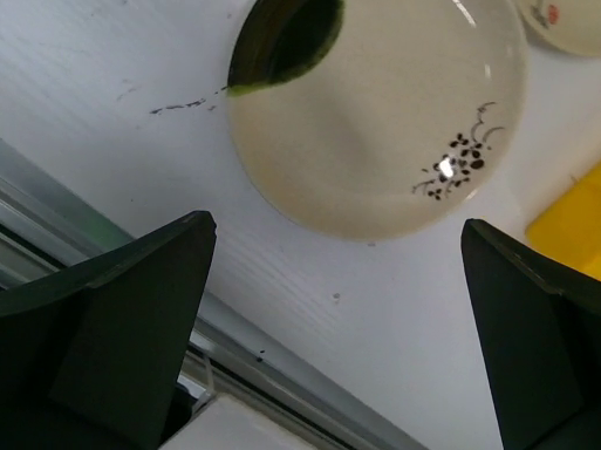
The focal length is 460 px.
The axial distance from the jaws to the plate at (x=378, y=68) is 4.1 in.
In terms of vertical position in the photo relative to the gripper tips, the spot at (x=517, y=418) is further down.
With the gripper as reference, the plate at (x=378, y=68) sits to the right.
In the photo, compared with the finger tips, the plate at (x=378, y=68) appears higher.
